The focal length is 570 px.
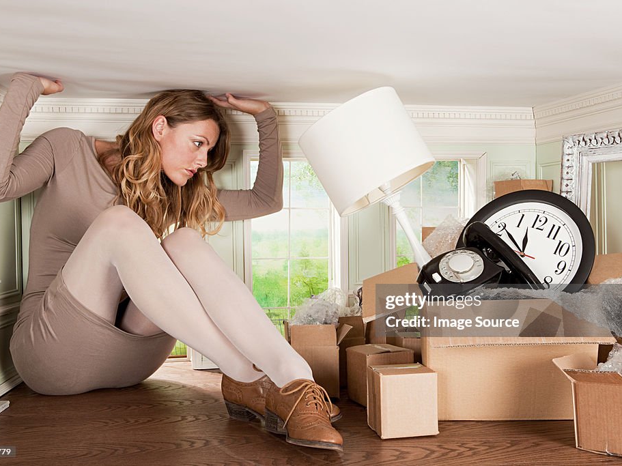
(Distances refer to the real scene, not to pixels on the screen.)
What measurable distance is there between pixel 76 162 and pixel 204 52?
0.74m

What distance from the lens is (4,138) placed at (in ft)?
6.77

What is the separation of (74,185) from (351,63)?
122 cm

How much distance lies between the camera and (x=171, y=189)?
250 cm

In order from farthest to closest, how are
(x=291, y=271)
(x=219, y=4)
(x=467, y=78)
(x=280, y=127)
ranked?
(x=291, y=271) → (x=280, y=127) → (x=467, y=78) → (x=219, y=4)

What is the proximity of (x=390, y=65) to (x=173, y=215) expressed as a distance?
1.13 metres

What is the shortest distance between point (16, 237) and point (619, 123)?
2778 mm

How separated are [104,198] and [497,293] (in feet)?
5.17

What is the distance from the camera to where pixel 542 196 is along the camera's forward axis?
8.12ft

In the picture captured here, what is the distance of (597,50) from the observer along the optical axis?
6.64 ft

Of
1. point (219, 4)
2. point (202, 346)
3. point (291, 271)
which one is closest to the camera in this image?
point (219, 4)

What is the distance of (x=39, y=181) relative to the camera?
224 cm

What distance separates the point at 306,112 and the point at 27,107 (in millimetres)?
1260

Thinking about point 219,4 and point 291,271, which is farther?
point 291,271

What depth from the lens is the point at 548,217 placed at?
247cm

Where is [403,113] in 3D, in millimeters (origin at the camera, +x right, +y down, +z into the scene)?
(371, -481, 2278)

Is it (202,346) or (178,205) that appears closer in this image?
(202,346)

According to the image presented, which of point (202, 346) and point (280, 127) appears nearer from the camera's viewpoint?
point (202, 346)

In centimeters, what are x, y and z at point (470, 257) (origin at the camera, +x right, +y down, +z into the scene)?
(60, 9, 213)

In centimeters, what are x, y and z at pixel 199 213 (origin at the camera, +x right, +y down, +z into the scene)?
(-51, -9, 256)

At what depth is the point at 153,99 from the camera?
2412 mm

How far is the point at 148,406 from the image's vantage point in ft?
7.05

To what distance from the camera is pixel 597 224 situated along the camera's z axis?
2.69m
